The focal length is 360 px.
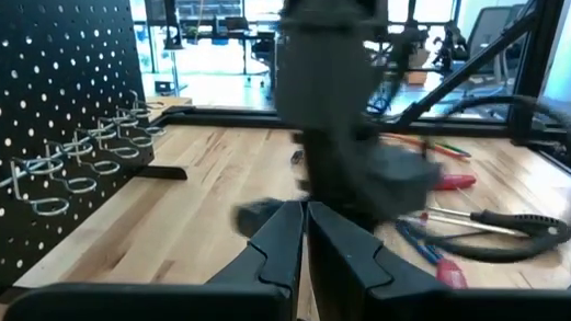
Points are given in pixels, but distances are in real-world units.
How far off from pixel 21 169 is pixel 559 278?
0.540 metres

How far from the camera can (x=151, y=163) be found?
24.39 inches

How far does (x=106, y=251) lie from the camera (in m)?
0.389

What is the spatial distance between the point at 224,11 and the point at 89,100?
309.3 centimetres

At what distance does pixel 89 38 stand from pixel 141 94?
0.136m

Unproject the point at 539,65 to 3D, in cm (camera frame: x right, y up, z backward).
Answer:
(46.8, 17.6, -66.6)

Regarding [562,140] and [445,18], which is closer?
[562,140]

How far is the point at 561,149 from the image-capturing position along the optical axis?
71.6cm

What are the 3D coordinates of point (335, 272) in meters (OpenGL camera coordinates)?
(0.010, -0.023, -0.075)

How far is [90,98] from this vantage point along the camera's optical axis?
1.351 ft

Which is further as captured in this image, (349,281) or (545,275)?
(545,275)

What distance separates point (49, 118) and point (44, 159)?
4.2 cm

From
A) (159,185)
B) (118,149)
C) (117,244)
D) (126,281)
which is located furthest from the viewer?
(159,185)

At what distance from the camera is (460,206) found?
0.501 meters

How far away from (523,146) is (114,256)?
76.8 centimetres

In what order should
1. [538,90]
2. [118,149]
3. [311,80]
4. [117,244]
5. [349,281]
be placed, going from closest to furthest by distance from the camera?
[349,281]
[311,80]
[117,244]
[118,149]
[538,90]

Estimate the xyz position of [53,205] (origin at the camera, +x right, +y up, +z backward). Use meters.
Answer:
(-0.247, -0.048, -0.365)

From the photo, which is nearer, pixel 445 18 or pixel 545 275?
pixel 545 275

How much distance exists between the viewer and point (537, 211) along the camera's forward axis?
489 mm

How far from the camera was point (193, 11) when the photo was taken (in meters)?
3.179

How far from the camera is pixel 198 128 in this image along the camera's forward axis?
820mm

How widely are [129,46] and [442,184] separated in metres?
0.474

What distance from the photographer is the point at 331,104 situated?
0.678ft
